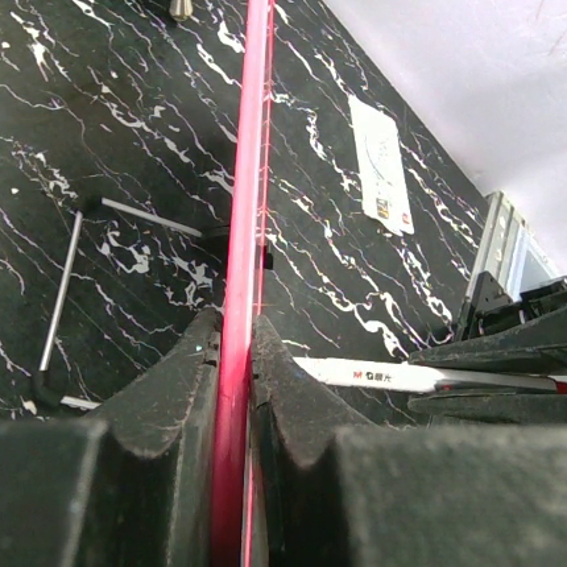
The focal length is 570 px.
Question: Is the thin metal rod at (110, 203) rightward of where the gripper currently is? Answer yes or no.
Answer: no

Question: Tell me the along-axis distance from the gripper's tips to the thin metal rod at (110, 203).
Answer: Roughly 22.3 cm ahead of the tips.

